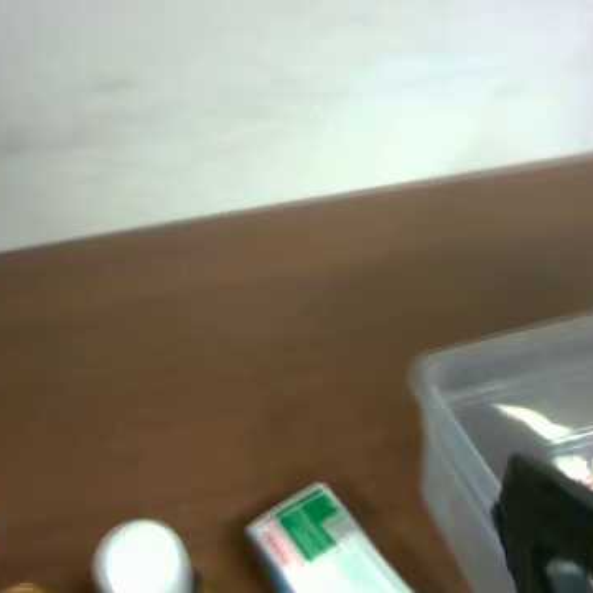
Input: Estimate the left/right move needed to align the gripper with the white cap. Use a full sentence.
Output: The left/right gap between the gripper fingers and the white cap measures 3.8 cm left.
Input: How far am I from the box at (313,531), measured at the fingertips? Use a full sentence.
Output: The separation between the fingertips and the box measures 21.5 cm.
Input: From where this photo was taken, how far away is the white cap? Use a full sentence.
Output: From the lens, the white cap is about 20.0 cm away.
Input: Please tell me how far I should go up or down in the tool frame to center on the white cap. Use a full sentence.
Output: For the arm to point straight at the white cap, its up/down shift in the gripper's own frame is 10.3 cm down.
